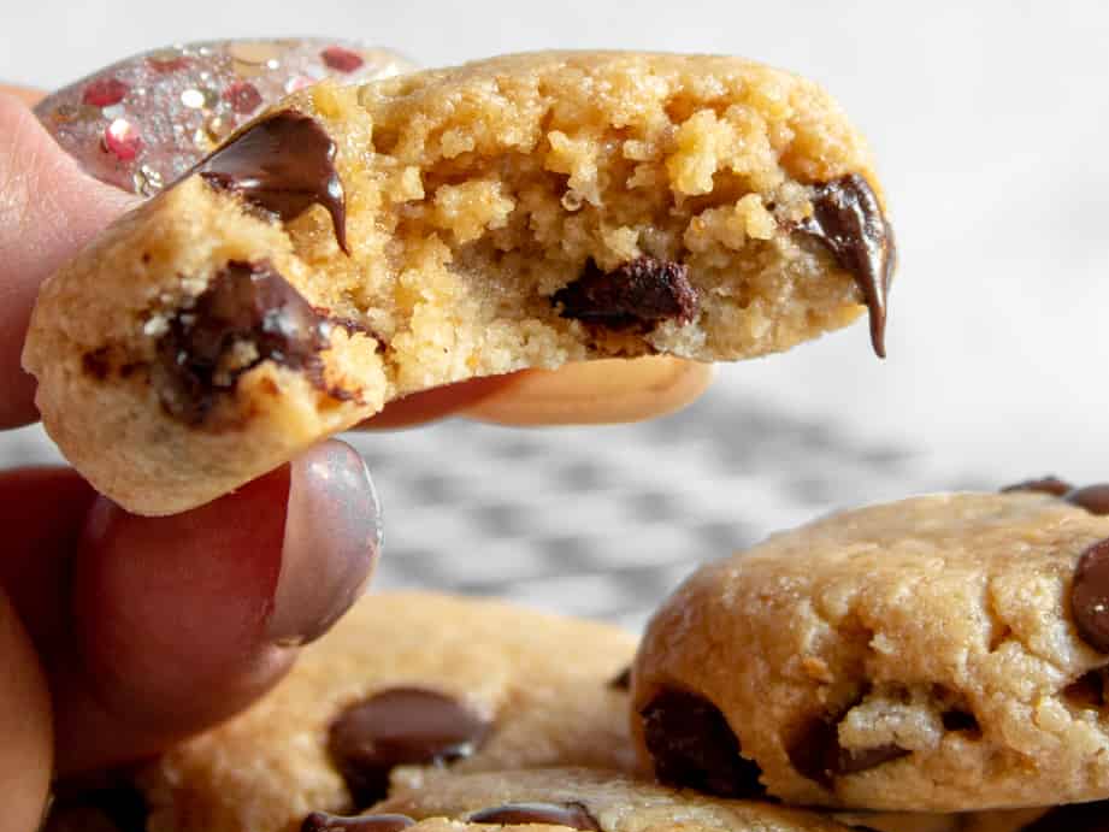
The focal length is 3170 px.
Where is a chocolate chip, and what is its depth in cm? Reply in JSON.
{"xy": [857, 242], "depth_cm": 19.4}
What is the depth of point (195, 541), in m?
0.21
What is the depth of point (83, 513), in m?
0.22
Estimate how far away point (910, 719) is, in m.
0.20
